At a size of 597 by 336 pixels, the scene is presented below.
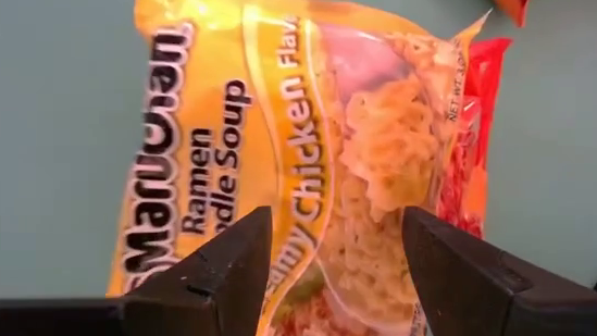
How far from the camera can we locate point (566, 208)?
0.180 metres

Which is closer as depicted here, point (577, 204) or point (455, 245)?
point (455, 245)

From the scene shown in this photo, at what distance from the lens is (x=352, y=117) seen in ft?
0.358

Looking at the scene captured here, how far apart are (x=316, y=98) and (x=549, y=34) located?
0.150 meters

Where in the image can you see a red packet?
(475, 134)

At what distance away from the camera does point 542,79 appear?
7.00 inches

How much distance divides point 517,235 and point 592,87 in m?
0.086

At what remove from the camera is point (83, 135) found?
0.201 m

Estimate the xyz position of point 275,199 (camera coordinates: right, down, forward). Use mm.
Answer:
(-7, 10, 113)

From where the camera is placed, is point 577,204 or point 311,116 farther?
point 577,204

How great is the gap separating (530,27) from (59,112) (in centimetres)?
25.7

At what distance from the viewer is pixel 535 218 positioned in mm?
181

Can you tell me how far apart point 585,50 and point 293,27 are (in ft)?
0.548

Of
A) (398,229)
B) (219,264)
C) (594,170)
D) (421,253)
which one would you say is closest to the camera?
(219,264)

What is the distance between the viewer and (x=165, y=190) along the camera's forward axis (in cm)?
11.3

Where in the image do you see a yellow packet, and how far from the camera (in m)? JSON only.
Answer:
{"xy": [293, 157], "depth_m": 0.111}

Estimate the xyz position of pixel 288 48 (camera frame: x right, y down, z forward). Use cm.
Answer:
(-0.3, -3.6, 10.6)

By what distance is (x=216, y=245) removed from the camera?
79 millimetres

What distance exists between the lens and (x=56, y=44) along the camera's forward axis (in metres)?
0.199
